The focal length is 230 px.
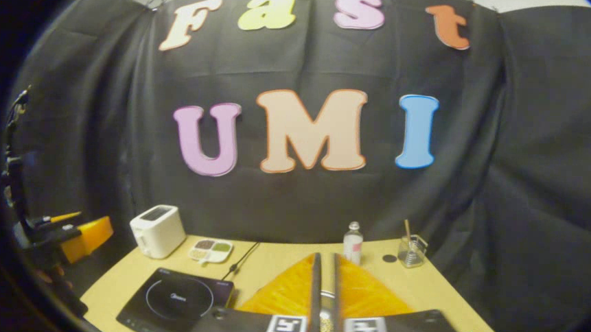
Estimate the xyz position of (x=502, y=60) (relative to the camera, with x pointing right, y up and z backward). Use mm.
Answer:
(912, 572, -543)

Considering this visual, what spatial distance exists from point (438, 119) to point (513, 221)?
1.899ft

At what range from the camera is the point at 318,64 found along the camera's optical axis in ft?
2.257

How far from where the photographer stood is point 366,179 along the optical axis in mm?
769

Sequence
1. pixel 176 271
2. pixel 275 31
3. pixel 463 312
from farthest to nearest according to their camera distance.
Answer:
pixel 275 31
pixel 176 271
pixel 463 312

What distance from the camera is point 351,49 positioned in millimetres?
668

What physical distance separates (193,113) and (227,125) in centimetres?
15.5

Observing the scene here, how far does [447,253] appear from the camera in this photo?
782 mm

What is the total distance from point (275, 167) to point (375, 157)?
0.357 metres

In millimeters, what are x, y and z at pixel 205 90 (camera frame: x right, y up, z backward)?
(-342, 310, -721)

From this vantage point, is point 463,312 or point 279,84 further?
point 279,84

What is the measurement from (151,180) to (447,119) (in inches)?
50.18

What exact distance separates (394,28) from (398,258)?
99.7 centimetres

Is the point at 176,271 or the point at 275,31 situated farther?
the point at 275,31

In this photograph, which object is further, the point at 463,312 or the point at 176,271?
the point at 176,271

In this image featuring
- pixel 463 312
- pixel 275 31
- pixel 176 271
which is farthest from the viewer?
pixel 275 31

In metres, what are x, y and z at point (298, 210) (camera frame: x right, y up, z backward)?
(0.010, -0.191, -0.813)

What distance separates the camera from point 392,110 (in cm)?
70.5

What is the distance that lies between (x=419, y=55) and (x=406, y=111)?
0.272 meters

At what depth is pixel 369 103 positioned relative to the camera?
2.314 feet

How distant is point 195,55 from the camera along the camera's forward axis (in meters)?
0.692

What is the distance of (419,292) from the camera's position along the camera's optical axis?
18.08 inches

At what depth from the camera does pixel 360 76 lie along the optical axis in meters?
0.686
